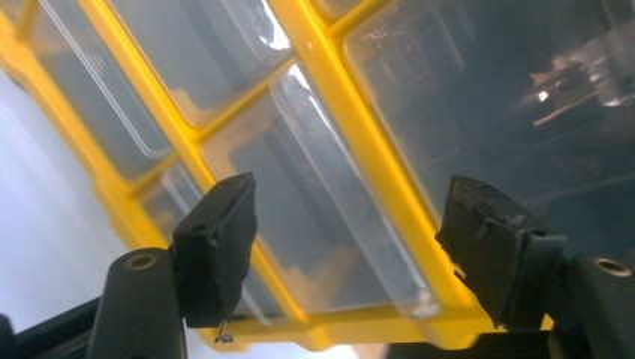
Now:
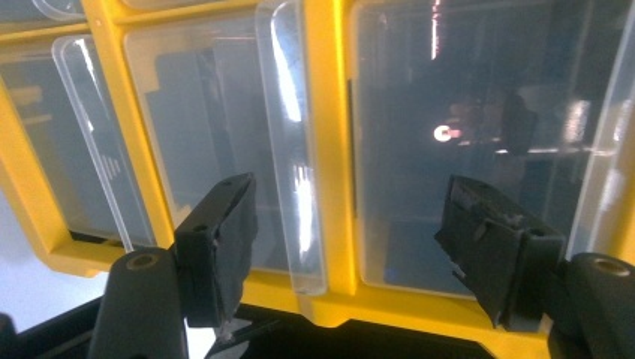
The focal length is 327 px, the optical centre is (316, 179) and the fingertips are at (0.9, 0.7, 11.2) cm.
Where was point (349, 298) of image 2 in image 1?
[467, 311]
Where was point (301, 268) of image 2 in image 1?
[402, 292]
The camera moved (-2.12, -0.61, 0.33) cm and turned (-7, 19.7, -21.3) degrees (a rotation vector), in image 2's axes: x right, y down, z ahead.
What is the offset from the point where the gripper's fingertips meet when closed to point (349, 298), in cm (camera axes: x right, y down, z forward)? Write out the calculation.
Match in image 1: (467, 311)
Lens distortion: small
With the camera's turn undone = (467, 311) rotated by (7, -19.7, 21.3) degrees = (300, 281)
Parallax in x = 300 − 349 = -49 px
Pixels from centre = 300 − 316 = -16 px
Depth = (focal length × move right − pixels from centre × move ahead) / parallax = (327 × (-2.12) − (-16) × 0.33) / (-49) = (-693.24 − (-5.28)) / (-49) = -687.96 / (-49) = 14.0 cm
Right of the camera = (x − centre x) × depth / focal length = (349 − 316) × 14.0 / 327 = 1.4 cm
Down from the camera = (y − centre y) × depth / focal length = (298 − 179) × 14.0 / 327 = 5.1 cm
From the fingertips = (right, down, depth) − fingertips = (1.4, 5.1, 14.0) − (0.9, 0.7, 11.2) = (0.5, 4.4, 2.8) cm
Between the fingers? no
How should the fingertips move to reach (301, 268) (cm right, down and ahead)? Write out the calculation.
Match in image 1: (402, 292)
Lens distortion: small
With the camera's turn undone = (402, 292) rotated by (7, -19.7, 21.3) degrees = (252, 250)
Parallax in x = 252 − 301 = -49 px
Pixels from centre = 252 − 316 = -64 px
Depth = (focal length × move right − pixels from centre × move ahead) / parallax = (327 × (-2.12) − (-64) × 0.33) / (-49) = (-693.24 − (-21.12)) / (-49) = -672.12 / (-49) = 13.7 cm
Right of the camera = (x − centre x) × depth / focal length = (301 − 316) × 13.7 / 327 = -0.6 cm
Down from the camera = (y − centre y) × depth / focal length = (268 − 179) × 13.7 / 327 = 3.7 cm
From the fingertips = (right, down, depth) − fingertips = (-0.6, 3.7, 13.7) − (0.9, 0.7, 11.2) = (-1.5, 3.0, 2.5) cm
Between the fingers? no
